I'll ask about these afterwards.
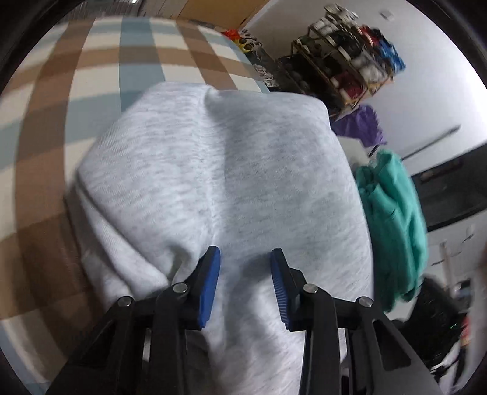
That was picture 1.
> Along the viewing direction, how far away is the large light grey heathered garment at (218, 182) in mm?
Roughly 139 mm.
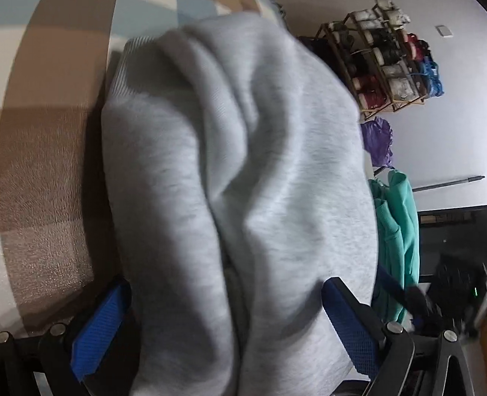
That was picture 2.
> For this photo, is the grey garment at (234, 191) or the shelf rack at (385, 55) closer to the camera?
The grey garment.
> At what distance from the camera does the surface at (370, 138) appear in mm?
Roughly 1127 mm.
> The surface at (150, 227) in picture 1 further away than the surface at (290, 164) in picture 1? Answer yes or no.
No.
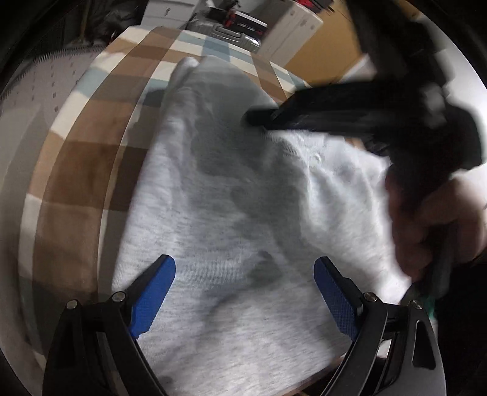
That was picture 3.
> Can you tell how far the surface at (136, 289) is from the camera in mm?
Roughly 74 mm.
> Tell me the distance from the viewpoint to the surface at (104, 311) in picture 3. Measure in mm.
Roughly 55 mm.
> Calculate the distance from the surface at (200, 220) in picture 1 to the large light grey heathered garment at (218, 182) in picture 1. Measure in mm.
Roughly 35 mm.
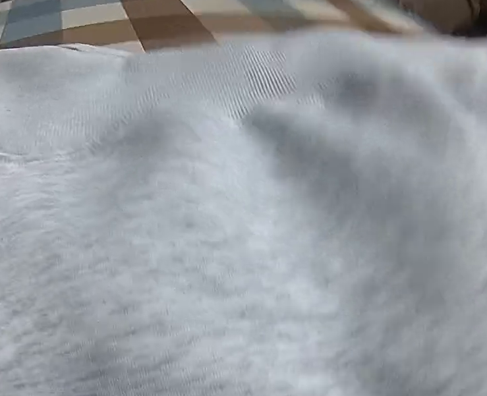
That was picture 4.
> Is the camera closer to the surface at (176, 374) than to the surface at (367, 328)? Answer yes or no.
Yes.
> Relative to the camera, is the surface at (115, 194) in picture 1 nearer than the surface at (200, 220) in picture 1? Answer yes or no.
Yes.
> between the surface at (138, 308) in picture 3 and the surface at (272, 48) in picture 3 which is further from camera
The surface at (272, 48) in picture 3.
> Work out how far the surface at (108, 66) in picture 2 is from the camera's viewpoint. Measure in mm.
Roughly 114 mm.
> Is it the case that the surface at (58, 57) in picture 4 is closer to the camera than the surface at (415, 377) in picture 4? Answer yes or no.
No.
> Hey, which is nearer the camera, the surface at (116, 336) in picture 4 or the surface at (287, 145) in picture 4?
The surface at (116, 336) in picture 4.
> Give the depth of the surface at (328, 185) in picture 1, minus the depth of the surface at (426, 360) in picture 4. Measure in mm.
31 mm.
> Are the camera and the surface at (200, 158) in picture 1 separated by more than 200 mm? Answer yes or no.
No.
